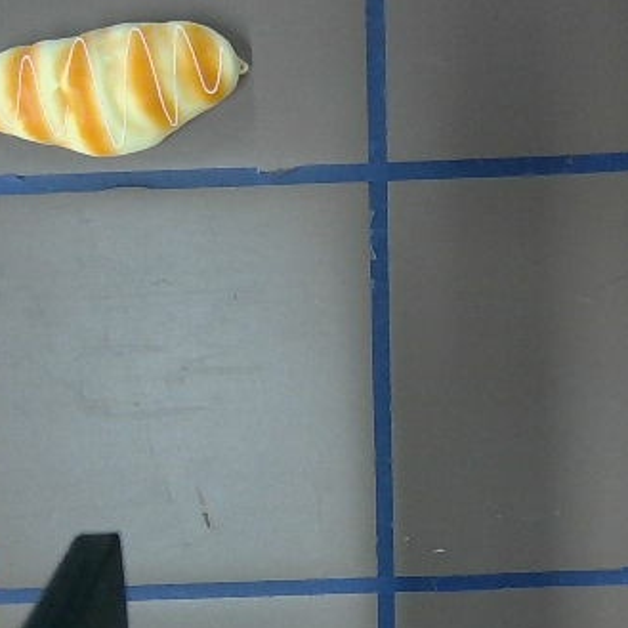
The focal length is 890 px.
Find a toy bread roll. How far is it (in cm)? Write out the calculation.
Position in the image: (113, 90)
Endpoints: (97, 29), (123, 152)
Apparent size = sqrt((123 - 97)^2 + (152 - 29)^2) = 126 px
True size ≈ 6.0 cm
Distance = focal length * true size / apparent size = 890 * 6.0 / 126 = 42.4 cm
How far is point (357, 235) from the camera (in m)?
0.480
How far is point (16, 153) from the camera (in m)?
0.471
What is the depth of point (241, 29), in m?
0.456
